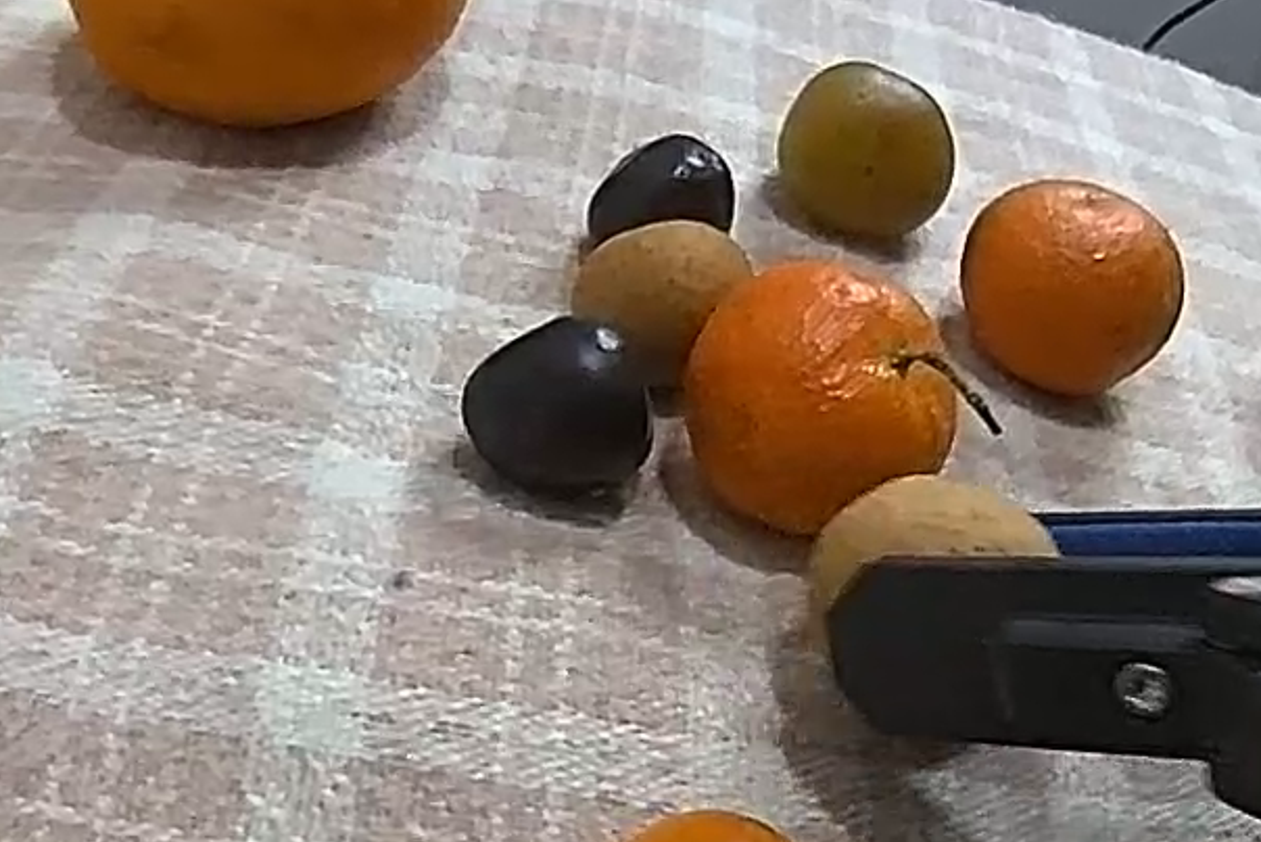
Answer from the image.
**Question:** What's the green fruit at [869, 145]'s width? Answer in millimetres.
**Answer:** 32

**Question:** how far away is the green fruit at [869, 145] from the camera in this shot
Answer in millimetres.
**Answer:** 217

